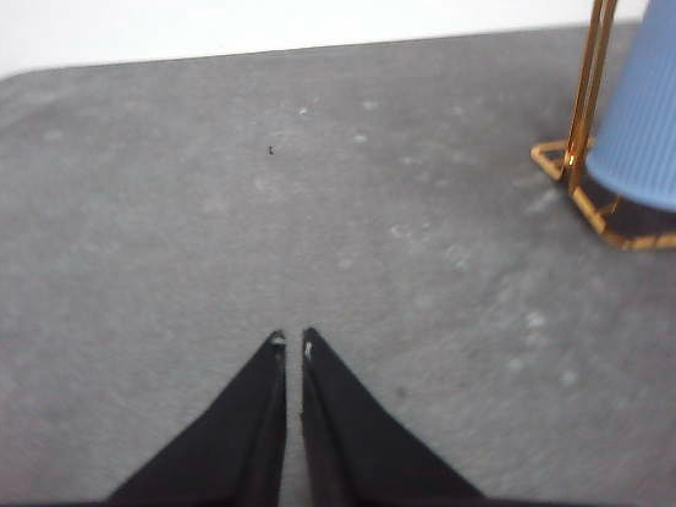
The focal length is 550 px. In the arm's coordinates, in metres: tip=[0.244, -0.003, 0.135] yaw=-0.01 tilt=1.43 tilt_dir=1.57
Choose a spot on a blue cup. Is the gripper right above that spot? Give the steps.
Blue cup: at (641, 105)
Where the gripper would land: below the image
Error right in the image ≈ 0.174 m
Error up in the image ≈ 0.180 m
Image right, in the arm's axes = (cos(yaw), sin(yaw)) = (cos(-0.01), sin(-0.01)) = (1.000, -0.010)
Image up, in the arm's axes = (-sin(yaw), cos(yaw)) = (0.010, 1.000)
Move = error right × image right + error up × image up = 0.174 × (1.000, -0.010) + 0.180 × (0.010, 1.000) = (0.176, 0.178) m
New position = tip + move = (0.244, -0.003) + (0.176, 0.178) = (0.420, 0.175) m
Length of the move = √(0.176² + 0.178²) = 0.250 m
Lined up (within 0.02 m)? 0.250 ≥ 0.02, so no
